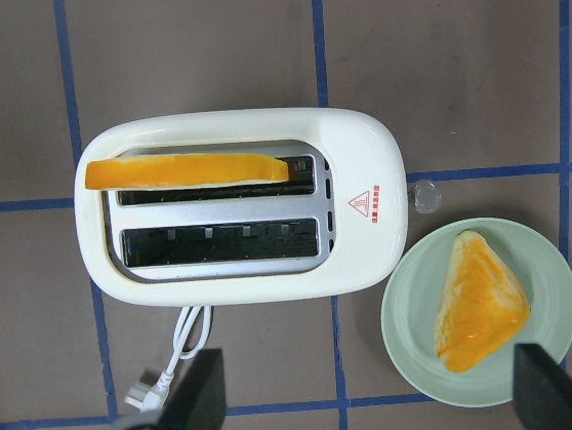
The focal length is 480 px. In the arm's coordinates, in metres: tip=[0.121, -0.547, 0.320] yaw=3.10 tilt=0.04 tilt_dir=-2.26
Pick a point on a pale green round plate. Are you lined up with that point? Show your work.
Pale green round plate: pixel (413, 291)
Spot straight below the gripper: (343, 252)
Gap right in the image ≈ 0.078 m
Gap up in the image ≈ -0.081 m
Image right, in the arm's axes = (cos(yaw), sin(yaw)) = (cos(3.10), sin(3.10)) = (-0.999, 0.042)
Image up, in the arm's axes = (-sin(yaw), cos(yaw)) = (-0.042, -0.999)
Move = gap right · image right + gap up · image up = 0.078 · (-0.999, 0.042) + (-0.081) · (-0.042, -0.999) = (-0.075, 0.084) m
Target = tip + move = (0.121, -0.547) + (-0.075, 0.084) = (0.046, -0.463) m
Distance to move = √((-0.075)² + 0.084²) = 0.113 m
Lined up (within 0.02 m)? 0.113 ≥ 0.02, so no
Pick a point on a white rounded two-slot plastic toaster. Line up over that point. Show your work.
White rounded two-slot plastic toaster: pixel (320, 234)
Spot straight below the gripper: (343, 252)
Gap right in the image ≈ -0.014 m
Gap up in the image ≈ 0.011 m
Image right, in the arm's axes = (cos(yaw), sin(yaw)) = (cos(3.10), sin(3.10)) = (-0.999, 0.042)
Image up, in the arm's axes = (-sin(yaw), cos(yaw)) = (-0.042, -0.999)
Move = gap right · image right + gap up · image up = -0.014 · (-0.999, 0.042) + 0.011 · (-0.042, -0.999) = (0.014, -0.012) m
Target = tip + move = (0.121, -0.547) + (0.014, -0.012) = (0.135, -0.559) m
Distance to move = √(0.014² + (-0.012)²) = 0.018 m
Lined up already (within 0.02 m)? 0.018 < 0.02, so yes
